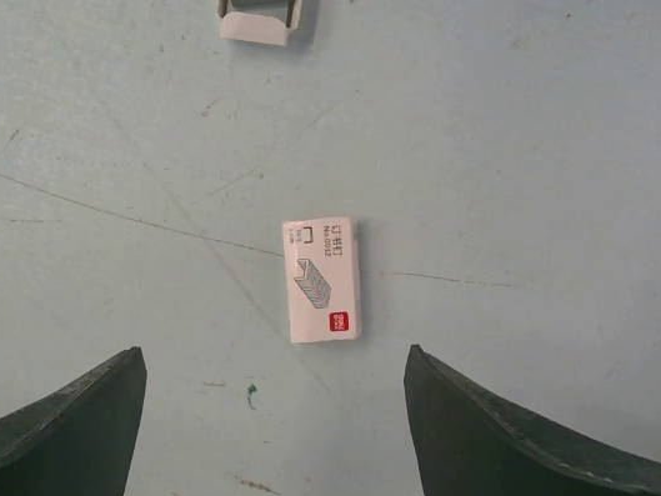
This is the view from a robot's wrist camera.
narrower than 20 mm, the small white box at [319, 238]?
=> No.
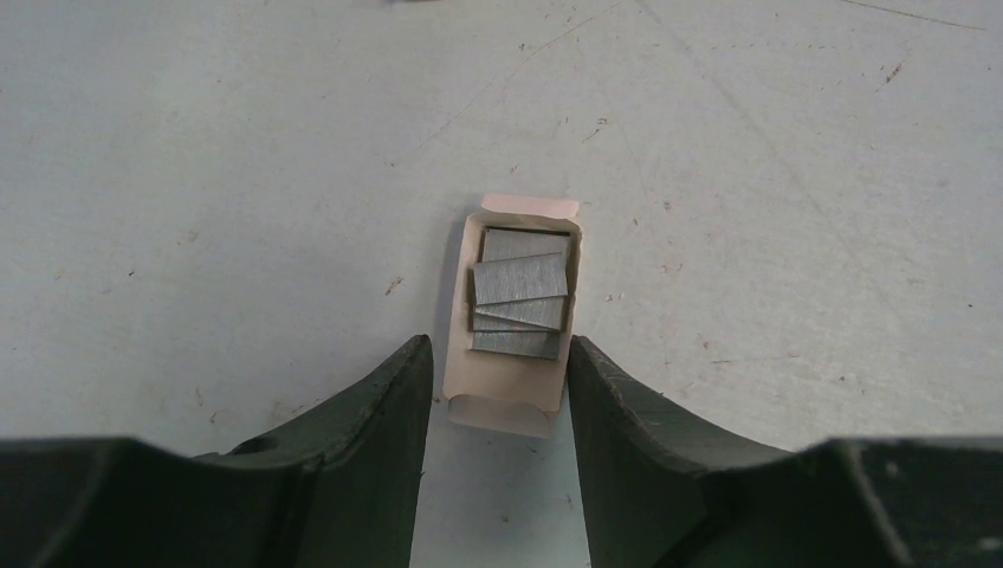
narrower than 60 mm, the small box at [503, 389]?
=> Yes.
